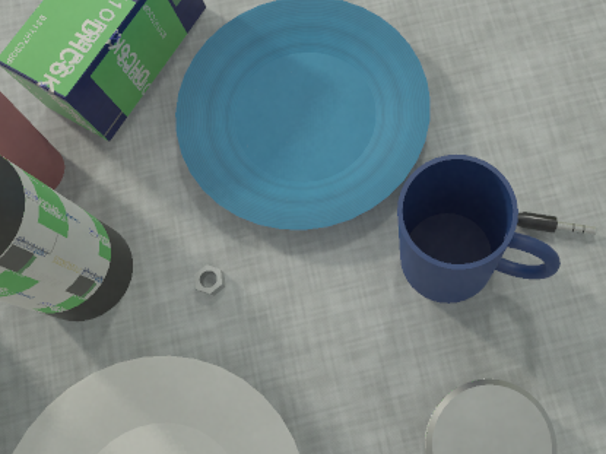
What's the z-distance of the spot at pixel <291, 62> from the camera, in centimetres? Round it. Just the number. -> 56
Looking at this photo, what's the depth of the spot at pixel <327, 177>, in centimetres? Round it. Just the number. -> 53
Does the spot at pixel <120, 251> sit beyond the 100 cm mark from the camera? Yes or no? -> No
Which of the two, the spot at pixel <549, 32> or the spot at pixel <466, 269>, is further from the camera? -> spot at pixel <549, 32>
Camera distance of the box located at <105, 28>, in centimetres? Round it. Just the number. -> 51
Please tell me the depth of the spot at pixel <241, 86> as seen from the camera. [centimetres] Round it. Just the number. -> 56
